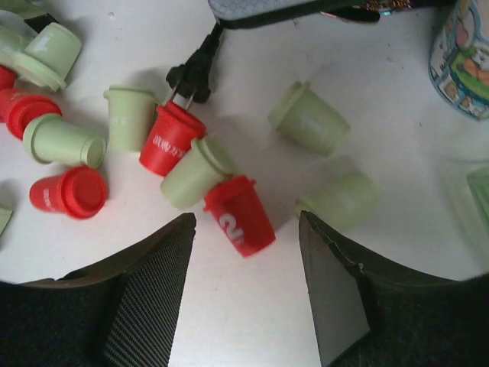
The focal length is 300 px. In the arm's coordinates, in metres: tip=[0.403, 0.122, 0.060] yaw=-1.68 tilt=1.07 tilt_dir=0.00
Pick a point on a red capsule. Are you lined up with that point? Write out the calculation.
Red capsule: at (238, 214)
Spot straight below the gripper: (244, 224)
Error right in the image ≈ -0.004 m
Error up in the image ≈ 0.006 m
Image right, in the arm's axes = (cos(yaw), sin(yaw)) = (cos(-1.68), sin(-1.68)) = (-0.109, -0.994)
Image up, in the arm's axes = (-sin(yaw), cos(yaw)) = (0.994, -0.109)
Move = error right × image right + error up × image up = -0.004 × (-0.109, -0.994) + 0.006 × (0.994, -0.109) = (0.006, 0.003) m
New position = tip + move = (0.403, 0.122) + (0.006, 0.003) = (0.409, 0.125) m
Distance to move = √(0.006² + 0.003²) = 0.007 m
Lined up (within 0.02 m)? 0.007 < 0.02, so yes
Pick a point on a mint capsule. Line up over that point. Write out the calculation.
Mint capsule: at (195, 171)
Spot straight below the gripper: (244, 224)
Error right in the image ≈ -0.030 m
Error up in the image ≈ 0.031 m
Image right, in the arm's axes = (cos(yaw), sin(yaw)) = (cos(-1.68), sin(-1.68)) = (-0.109, -0.994)
Image up, in the arm's axes = (-sin(yaw), cos(yaw)) = (0.994, -0.109)
Move = error right × image right + error up × image up = -0.030 × (-0.109, -0.994) + 0.031 × (0.994, -0.109) = (0.034, 0.026) m
New position = tip + move = (0.403, 0.122) + (0.034, 0.026) = (0.437, 0.148) m
Distance to move = √(0.034² + 0.026²) = 0.043 m
Lined up before the move (within 0.02 m)? 0.043 ≥ 0.02, so no
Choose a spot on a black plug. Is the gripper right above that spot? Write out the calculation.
Black plug: at (190, 72)
Spot straight below the gripper: (244, 224)
Error right in the image ≈ -0.036 m
Error up in the image ≈ 0.100 m
Image right, in the arm's axes = (cos(yaw), sin(yaw)) = (cos(-1.68), sin(-1.68)) = (-0.109, -0.994)
Image up, in the arm's axes = (-sin(yaw), cos(yaw)) = (0.994, -0.109)
Move = error right × image right + error up × image up = -0.036 × (-0.109, -0.994) + 0.100 × (0.994, -0.109) = (0.103, 0.025) m
New position = tip + move = (0.403, 0.122) + (0.103, 0.025) = (0.506, 0.147) m
Distance to move = √(0.103² + 0.025²) = 0.106 m
Lined up (within 0.02 m)? 0.106 ≥ 0.02, so no
